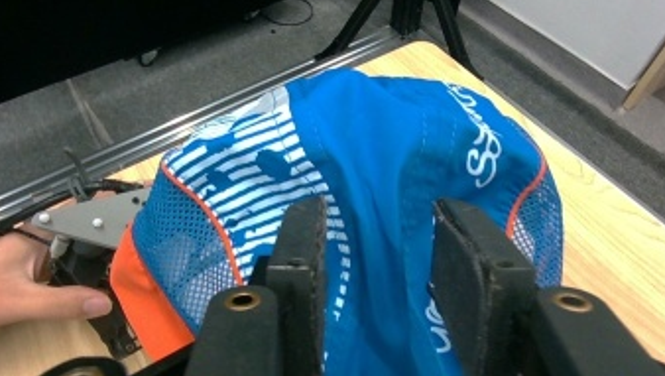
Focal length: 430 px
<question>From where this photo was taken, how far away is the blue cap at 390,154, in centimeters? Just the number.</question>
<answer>12.4</answer>
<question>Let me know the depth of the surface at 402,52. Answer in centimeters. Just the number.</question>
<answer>60.0</answer>
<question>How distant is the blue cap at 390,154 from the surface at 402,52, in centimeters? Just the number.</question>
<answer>51.5</answer>
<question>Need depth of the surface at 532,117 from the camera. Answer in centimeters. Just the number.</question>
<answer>137.1</answer>
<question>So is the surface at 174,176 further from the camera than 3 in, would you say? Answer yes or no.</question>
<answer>yes</answer>
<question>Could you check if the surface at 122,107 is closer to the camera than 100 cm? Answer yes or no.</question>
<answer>no</answer>
